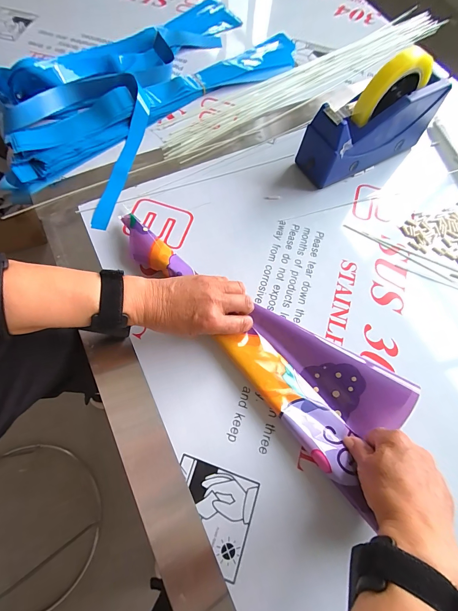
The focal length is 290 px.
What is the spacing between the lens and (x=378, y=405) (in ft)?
1.086

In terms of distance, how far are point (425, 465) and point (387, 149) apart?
44.4 centimetres

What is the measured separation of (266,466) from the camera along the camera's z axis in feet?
1.048

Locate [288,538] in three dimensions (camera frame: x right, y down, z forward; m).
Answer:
(0.062, 0.242, 0.297)

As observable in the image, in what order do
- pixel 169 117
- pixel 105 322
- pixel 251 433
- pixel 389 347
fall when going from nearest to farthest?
pixel 105 322
pixel 251 433
pixel 389 347
pixel 169 117

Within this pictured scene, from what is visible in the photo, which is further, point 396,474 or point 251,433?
point 251,433

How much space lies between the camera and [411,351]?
0.377m

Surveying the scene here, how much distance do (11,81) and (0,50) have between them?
0.233 m

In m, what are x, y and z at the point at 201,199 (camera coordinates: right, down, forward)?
(-0.043, -0.161, 0.455)

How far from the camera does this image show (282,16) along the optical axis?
0.728 meters

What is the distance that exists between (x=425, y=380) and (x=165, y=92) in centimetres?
60.8

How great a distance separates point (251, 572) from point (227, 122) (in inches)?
24.71

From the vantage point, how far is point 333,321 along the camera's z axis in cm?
38.9

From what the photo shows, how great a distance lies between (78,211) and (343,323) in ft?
1.343

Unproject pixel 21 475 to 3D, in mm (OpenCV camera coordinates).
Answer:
(-524, 431, 710)

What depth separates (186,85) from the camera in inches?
20.55

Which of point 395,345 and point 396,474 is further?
point 395,345

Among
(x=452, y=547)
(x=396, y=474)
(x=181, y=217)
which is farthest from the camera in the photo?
(x=181, y=217)

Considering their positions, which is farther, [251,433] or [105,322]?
[251,433]

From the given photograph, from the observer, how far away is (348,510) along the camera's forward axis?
302mm

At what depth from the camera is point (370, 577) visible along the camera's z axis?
0.611 ft

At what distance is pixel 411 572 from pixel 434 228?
437 millimetres

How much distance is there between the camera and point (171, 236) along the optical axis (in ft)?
1.398
